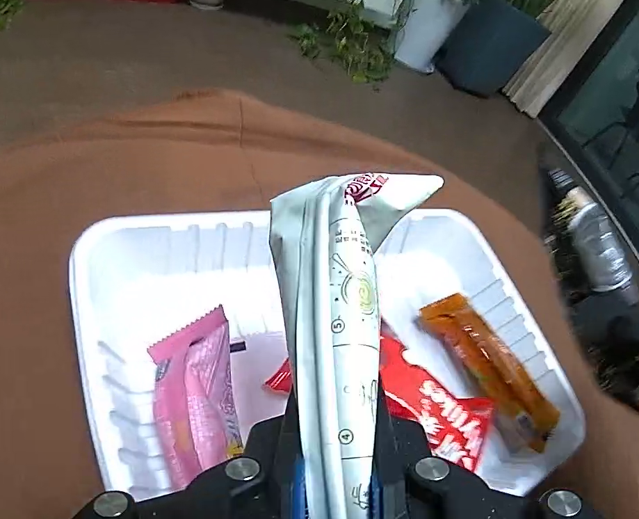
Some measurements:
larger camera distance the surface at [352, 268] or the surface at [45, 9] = surface at [45, 9]
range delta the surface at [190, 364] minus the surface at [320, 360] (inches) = 3.5
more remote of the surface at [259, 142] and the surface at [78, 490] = surface at [259, 142]
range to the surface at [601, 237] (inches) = 6.6
